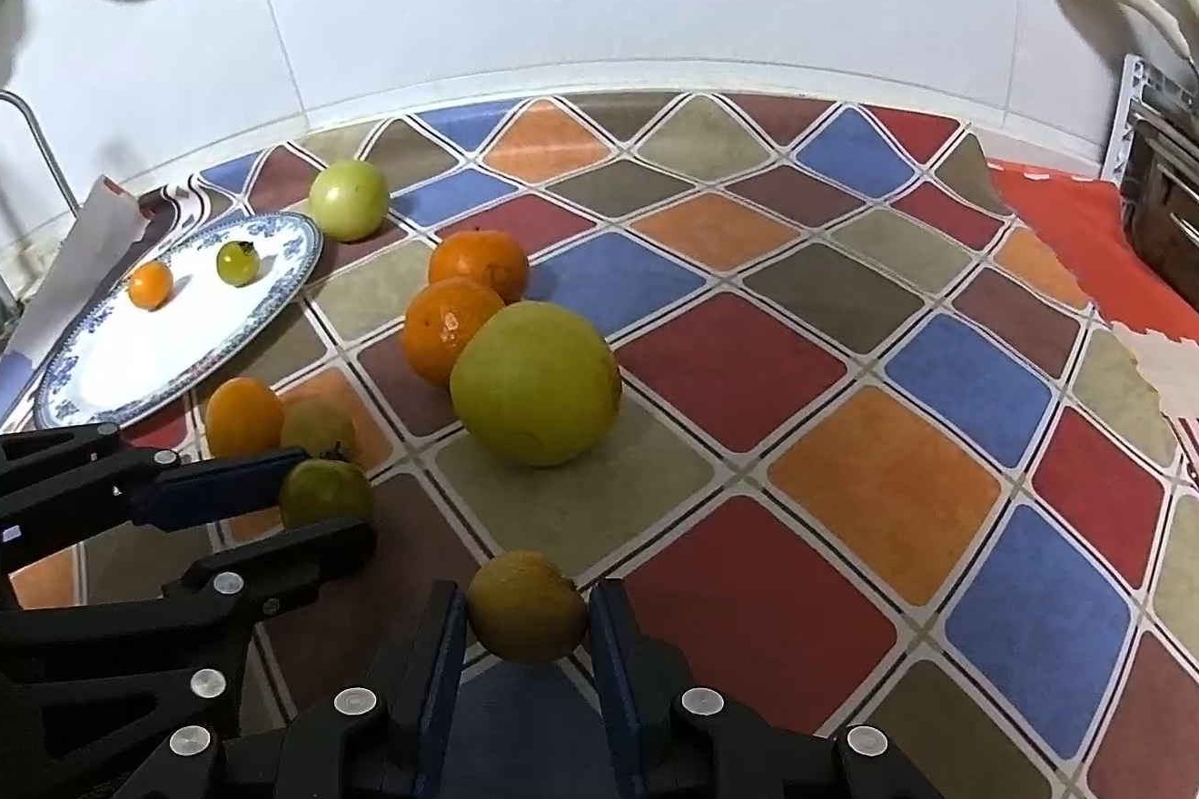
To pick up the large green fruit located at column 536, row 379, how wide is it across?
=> 47 mm
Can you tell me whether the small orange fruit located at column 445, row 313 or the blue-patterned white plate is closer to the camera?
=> the small orange fruit
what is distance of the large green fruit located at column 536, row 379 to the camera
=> 152 mm
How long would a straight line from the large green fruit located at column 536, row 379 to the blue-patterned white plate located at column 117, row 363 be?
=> 289 mm
